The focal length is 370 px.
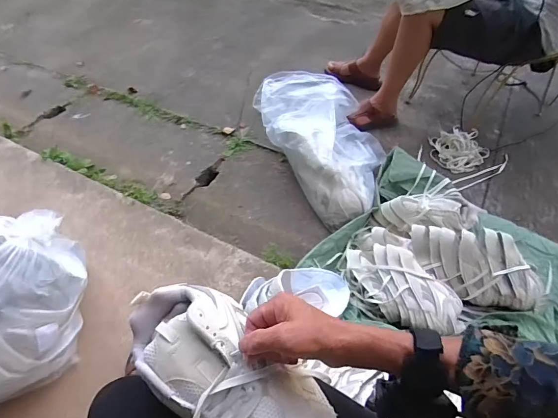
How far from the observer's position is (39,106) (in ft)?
4.85

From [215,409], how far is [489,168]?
99.8 cm

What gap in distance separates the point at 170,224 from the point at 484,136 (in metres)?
0.96

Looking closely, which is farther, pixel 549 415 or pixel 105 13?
pixel 105 13

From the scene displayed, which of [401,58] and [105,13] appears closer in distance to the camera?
[401,58]

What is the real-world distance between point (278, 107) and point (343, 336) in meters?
1.04

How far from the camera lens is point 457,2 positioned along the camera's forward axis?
3.209ft

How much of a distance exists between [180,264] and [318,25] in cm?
138.8

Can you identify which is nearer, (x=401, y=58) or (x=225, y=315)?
(x=225, y=315)

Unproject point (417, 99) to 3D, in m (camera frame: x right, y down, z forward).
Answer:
(0.485, -0.383, 1.280)

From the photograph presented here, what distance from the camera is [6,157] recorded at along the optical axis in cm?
124.3

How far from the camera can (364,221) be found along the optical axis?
1022 millimetres

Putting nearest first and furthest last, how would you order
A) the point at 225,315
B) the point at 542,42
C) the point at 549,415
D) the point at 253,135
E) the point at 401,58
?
1. the point at 549,415
2. the point at 225,315
3. the point at 542,42
4. the point at 401,58
5. the point at 253,135

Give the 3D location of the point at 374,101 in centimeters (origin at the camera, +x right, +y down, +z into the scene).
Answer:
(31.6, -35.5, 121.6)

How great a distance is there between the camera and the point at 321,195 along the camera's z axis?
40.25 inches

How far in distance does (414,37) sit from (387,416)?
103.9 cm

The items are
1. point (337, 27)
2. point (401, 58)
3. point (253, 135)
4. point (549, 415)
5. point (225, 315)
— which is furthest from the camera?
point (337, 27)

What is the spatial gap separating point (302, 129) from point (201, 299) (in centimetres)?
82.3

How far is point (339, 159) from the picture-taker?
109.9cm

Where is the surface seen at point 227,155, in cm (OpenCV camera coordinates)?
(-17.6, -18.6, 126.7)

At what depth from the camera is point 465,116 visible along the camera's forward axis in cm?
110.7

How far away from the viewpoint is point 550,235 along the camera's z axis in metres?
0.87

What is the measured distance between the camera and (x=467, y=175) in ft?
3.44
